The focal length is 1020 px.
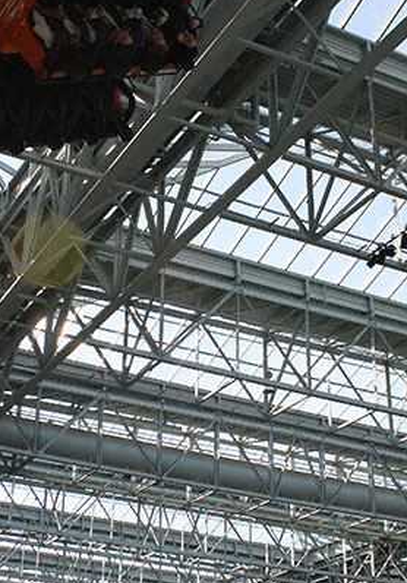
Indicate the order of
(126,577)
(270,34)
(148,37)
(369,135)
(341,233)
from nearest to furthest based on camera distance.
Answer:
(148,37)
(270,34)
(369,135)
(341,233)
(126,577)

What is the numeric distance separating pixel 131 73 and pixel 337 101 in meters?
4.02

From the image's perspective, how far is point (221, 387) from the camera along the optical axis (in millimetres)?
25083

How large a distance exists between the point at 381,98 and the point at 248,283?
843 centimetres

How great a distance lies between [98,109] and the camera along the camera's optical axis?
1166 cm

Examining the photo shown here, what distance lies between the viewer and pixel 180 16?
11.0m

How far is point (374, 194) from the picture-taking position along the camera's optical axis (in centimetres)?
1758

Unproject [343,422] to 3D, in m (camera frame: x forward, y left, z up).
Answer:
(28.90, -3.88, -3.64)

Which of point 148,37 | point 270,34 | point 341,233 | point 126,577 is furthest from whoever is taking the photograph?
point 126,577

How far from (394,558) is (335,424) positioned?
13.7m

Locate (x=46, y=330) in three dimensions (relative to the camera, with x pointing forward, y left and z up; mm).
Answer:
(21988, 3404, -840)

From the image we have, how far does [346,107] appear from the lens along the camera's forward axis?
18620mm

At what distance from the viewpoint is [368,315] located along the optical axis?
89.3 ft

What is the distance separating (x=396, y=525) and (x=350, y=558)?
6.25m

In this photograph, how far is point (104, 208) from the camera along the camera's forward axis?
62.7 ft

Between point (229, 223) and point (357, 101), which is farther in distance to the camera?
point (229, 223)

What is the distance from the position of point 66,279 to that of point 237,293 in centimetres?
627

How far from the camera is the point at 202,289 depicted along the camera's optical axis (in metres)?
26.0

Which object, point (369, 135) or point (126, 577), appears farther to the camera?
point (126, 577)

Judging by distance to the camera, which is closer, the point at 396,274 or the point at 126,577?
the point at 396,274

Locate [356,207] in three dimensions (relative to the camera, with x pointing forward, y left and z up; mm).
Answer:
(17654, -2620, 1449)

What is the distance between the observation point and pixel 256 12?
12.9 meters

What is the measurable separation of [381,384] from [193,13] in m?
23.0
